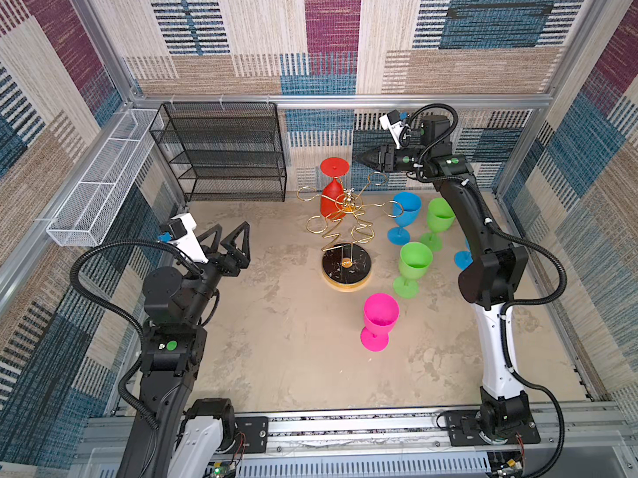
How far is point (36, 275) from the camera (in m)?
0.648
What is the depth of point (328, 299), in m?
0.963
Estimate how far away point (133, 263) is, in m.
0.961
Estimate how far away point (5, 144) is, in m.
0.584
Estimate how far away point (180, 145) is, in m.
1.071
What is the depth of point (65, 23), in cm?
72.5
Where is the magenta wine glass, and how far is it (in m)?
(381, 310), 0.796 m
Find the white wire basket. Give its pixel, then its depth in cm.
(88, 215), 72.2 cm
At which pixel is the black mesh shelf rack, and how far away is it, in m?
(229, 150), 1.115 m
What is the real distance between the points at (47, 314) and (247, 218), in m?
0.604
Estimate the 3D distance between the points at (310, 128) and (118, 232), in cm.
62.9
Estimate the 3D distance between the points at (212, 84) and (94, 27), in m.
0.279
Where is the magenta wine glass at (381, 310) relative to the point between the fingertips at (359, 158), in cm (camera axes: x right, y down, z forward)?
4.6, 37.7, -6.0
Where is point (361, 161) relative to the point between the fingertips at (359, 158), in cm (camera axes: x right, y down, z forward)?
0.1, 1.5, -3.5
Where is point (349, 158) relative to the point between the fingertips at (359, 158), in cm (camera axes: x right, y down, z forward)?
-2.4, -0.7, 3.2
